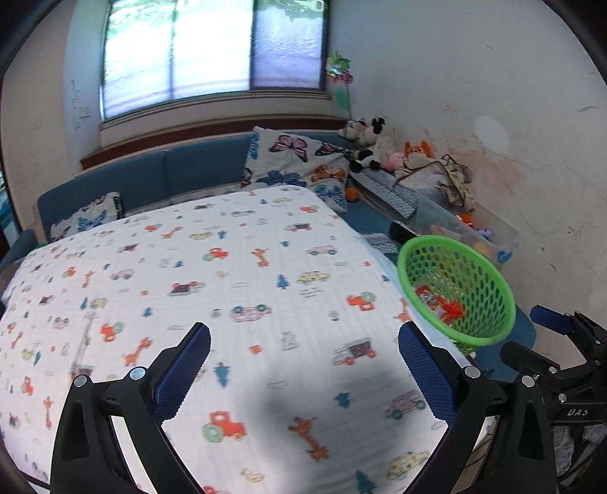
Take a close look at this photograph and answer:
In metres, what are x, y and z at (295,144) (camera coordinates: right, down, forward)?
(-0.041, -0.565, 1.200)

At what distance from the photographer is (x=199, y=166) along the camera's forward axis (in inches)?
45.47

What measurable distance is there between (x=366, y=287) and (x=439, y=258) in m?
0.255

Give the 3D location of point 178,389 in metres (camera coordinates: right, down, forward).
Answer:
(-0.048, 0.053, 0.067)

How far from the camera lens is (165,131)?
1260 millimetres

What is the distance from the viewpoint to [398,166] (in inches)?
44.78

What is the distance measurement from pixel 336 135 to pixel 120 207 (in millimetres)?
1382

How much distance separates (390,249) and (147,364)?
3.023 ft

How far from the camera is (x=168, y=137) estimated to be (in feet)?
4.029

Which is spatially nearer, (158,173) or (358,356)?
(358,356)

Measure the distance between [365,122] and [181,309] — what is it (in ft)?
5.154

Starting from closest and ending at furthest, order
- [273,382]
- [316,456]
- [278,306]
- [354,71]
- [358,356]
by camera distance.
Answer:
[316,456], [273,382], [358,356], [278,306], [354,71]

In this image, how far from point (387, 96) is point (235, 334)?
1.555m

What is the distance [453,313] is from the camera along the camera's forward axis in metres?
0.453

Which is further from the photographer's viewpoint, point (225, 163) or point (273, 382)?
point (225, 163)

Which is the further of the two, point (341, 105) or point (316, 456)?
point (341, 105)

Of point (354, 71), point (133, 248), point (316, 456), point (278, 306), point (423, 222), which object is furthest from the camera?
point (354, 71)

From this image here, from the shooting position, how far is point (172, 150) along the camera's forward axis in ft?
3.525

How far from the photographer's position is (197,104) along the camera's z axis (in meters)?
1.501

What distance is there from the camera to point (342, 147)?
1330mm

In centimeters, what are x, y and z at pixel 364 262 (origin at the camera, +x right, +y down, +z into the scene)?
(10.4, 2.6, 38.7)

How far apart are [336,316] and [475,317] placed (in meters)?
0.377

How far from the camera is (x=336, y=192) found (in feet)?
4.051
